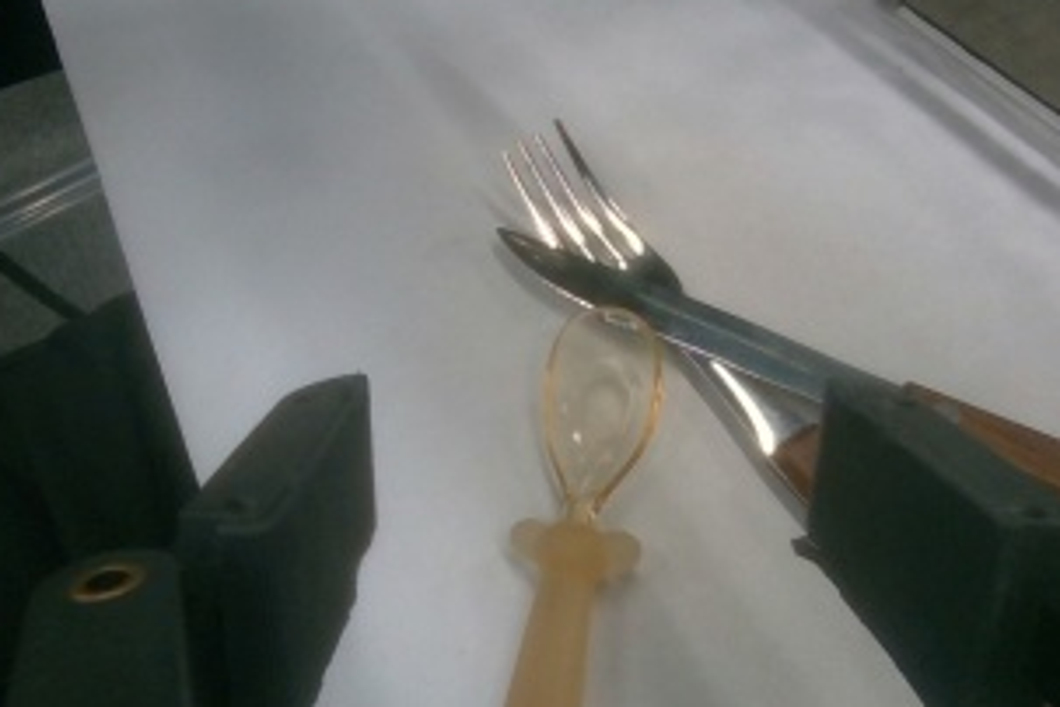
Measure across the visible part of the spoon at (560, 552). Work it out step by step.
Physical size ~ 2.6 cm
Edge pixels: (510, 545), (635, 563)
Size in pixels = sqrt((635 - 510)**2 + (563 - 545)**2) = 126 px
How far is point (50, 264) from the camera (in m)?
1.127
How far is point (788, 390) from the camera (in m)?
0.173
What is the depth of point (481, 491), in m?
0.177
